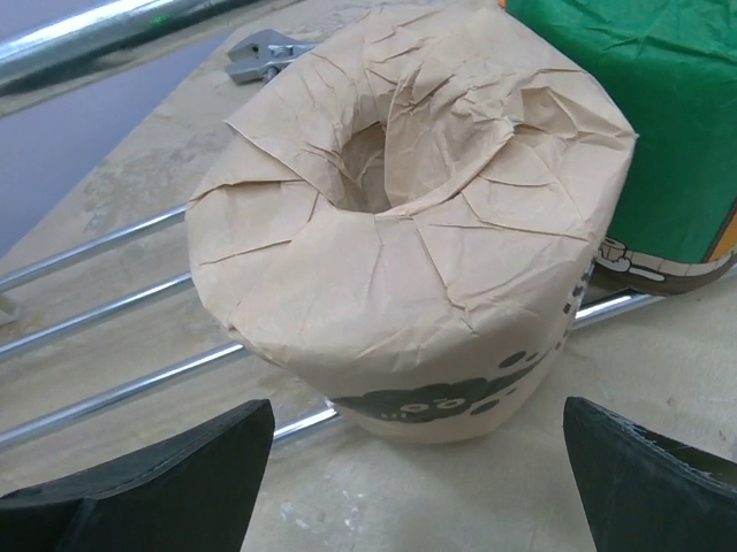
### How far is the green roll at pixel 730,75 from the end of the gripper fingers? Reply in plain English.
My estimate: 118mm.

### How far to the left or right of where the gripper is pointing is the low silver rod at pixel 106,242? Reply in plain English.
Roughly 200mm to the left for the low silver rod at pixel 106,242.

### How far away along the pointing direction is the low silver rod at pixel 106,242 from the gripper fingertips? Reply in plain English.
Close to 174mm.

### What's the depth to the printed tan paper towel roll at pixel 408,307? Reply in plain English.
Somewhere near 104mm.

